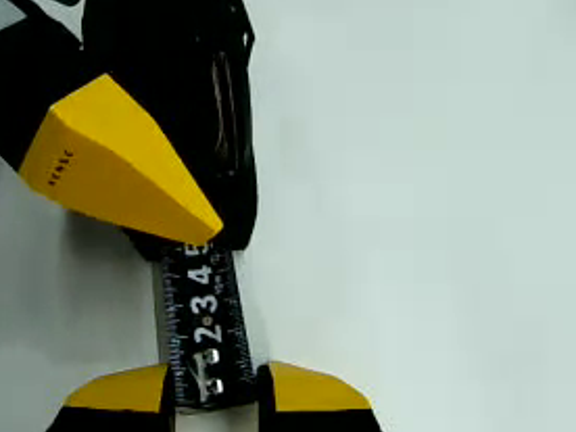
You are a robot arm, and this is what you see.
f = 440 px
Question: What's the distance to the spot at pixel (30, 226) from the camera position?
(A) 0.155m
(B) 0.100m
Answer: A

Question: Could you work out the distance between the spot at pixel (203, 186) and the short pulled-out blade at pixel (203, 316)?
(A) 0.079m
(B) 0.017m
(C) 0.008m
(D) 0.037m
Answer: D

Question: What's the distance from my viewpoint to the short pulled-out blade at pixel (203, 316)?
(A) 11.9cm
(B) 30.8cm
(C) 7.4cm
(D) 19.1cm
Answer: A

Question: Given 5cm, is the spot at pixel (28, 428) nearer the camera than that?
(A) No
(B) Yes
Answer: A

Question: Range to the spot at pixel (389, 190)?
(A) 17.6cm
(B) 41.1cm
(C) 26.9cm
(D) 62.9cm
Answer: A

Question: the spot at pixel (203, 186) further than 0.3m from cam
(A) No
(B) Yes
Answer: A

